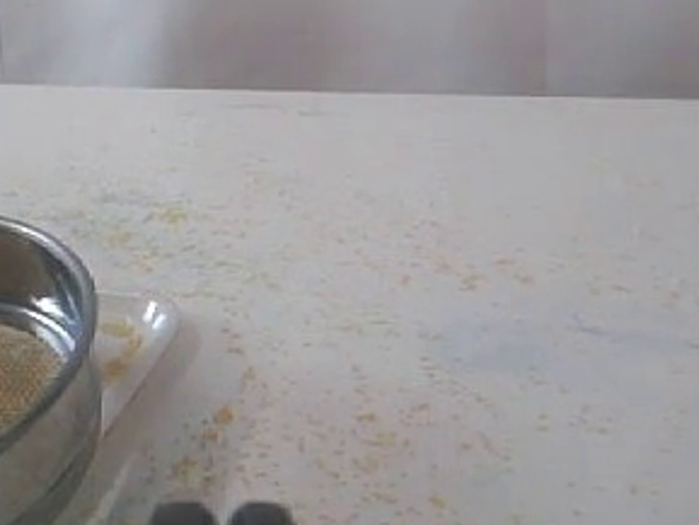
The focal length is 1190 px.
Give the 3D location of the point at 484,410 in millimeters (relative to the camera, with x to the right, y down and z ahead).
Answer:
(49, 55, 450)

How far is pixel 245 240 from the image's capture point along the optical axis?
571 mm

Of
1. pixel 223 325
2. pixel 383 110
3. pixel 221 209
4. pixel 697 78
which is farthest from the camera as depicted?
pixel 697 78

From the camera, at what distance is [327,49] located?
0.809 m

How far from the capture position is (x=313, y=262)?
551 millimetres

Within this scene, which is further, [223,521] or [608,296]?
[608,296]

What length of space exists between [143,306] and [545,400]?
175 mm

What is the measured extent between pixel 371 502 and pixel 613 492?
7.9cm

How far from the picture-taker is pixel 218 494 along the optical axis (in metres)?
0.406

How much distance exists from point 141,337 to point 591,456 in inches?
7.27

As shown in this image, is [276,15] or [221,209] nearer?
[221,209]

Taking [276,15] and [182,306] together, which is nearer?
[182,306]

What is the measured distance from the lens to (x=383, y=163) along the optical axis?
2.124ft

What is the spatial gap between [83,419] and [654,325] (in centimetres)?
23.8

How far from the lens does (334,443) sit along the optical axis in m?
0.430

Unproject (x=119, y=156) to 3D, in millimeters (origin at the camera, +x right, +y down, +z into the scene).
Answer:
(-129, -60, 662)

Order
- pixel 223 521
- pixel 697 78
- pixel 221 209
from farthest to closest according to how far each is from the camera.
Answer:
pixel 697 78 → pixel 221 209 → pixel 223 521

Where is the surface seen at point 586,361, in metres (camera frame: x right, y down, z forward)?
(0.091, 0.039, 0.479)

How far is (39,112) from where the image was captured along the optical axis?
726mm

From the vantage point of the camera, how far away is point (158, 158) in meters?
0.661

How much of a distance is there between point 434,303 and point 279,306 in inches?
2.60

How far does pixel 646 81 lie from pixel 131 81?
346 mm

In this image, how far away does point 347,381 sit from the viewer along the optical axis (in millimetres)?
465
